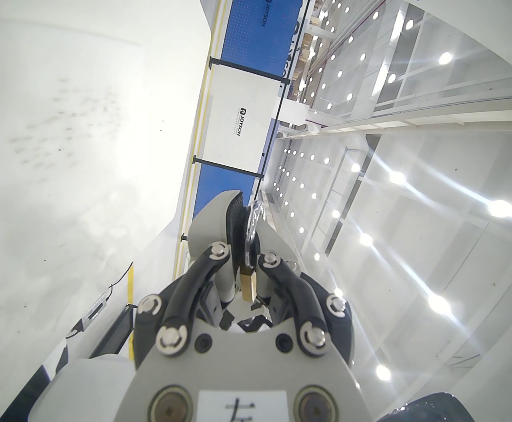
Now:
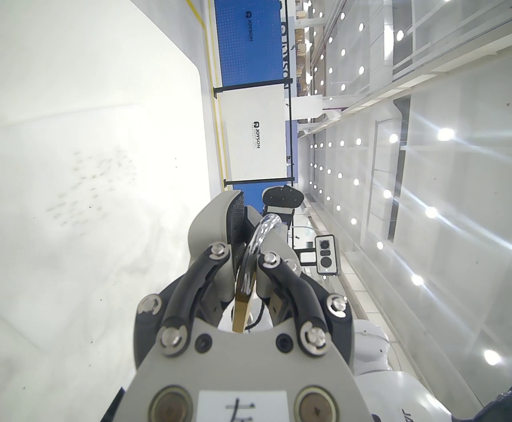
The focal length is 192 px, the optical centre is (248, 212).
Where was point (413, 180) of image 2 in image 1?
[358, 209]
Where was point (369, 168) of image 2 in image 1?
[327, 187]
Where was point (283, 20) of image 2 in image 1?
[299, 19]
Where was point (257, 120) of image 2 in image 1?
[245, 107]
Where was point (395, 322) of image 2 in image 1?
hidden
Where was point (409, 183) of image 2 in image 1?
[355, 210]
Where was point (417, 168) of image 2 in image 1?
[365, 199]
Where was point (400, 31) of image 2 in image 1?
[393, 74]
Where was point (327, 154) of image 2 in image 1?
[296, 162]
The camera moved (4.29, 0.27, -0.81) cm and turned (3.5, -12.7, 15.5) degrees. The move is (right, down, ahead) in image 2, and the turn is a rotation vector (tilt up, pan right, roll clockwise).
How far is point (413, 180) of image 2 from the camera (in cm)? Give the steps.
Same point in image 1: (358, 209)
Lens distortion: too large to triangulate
Depth ≈ 414.7 cm
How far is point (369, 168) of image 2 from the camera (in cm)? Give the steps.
Same point in image 1: (327, 187)
Lens distortion: small
Without the rotation = (327, 187) rotated by (-3.5, 12.7, -15.5) degrees = (371, 168)
Shift in x = 371 - 369 = 2 px, too small to triangulate
Depth ≈ 535.7 cm
